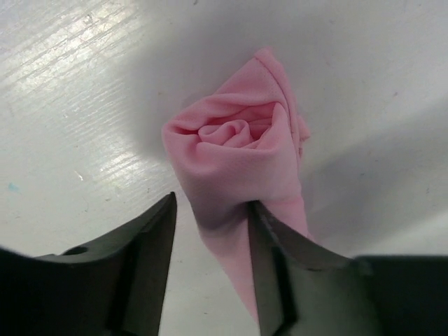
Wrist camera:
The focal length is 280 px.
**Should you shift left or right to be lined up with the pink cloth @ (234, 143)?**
Right, as far as I can tell.

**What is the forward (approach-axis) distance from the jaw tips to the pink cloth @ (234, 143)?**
The pink cloth @ (234, 143): 1.9 cm.

